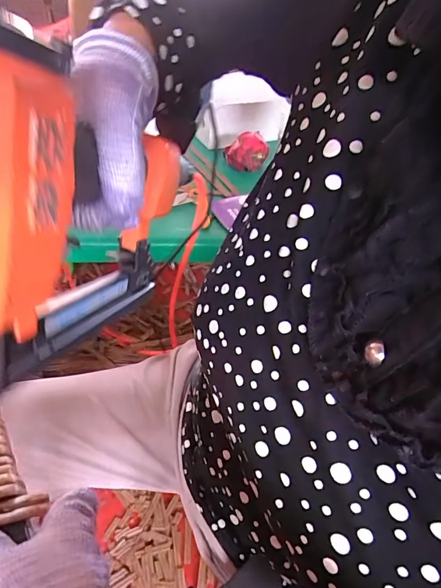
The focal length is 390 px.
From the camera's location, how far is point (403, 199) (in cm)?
13.9

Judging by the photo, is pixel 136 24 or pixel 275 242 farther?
pixel 136 24

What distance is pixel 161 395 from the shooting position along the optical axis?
437mm

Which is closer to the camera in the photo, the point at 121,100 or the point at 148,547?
the point at 121,100

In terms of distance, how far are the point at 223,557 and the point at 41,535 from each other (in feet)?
0.661

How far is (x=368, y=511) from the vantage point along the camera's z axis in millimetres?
158

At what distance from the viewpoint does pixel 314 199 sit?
0.181m

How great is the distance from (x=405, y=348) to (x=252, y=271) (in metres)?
0.095

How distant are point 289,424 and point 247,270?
86mm

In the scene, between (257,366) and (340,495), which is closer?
(340,495)

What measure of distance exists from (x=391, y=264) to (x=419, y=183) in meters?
0.028

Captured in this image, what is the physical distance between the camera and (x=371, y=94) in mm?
173

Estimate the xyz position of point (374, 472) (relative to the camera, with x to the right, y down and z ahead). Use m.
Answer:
(0.064, 0.075, 0.160)

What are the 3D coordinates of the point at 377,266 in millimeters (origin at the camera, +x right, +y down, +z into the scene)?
(59, -10, 147)

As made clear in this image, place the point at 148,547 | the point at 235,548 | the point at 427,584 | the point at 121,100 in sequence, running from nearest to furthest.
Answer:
the point at 427,584 → the point at 121,100 → the point at 235,548 → the point at 148,547

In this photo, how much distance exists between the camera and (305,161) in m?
0.199

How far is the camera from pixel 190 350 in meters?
0.473

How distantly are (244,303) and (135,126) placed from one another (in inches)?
4.20

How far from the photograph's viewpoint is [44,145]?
138 mm

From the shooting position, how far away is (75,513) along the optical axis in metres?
0.170

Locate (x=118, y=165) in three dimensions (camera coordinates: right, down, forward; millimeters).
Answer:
(-51, -64, 196)

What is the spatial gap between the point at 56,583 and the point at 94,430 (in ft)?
0.998

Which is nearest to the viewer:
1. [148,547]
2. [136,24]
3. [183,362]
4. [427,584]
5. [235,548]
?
[427,584]
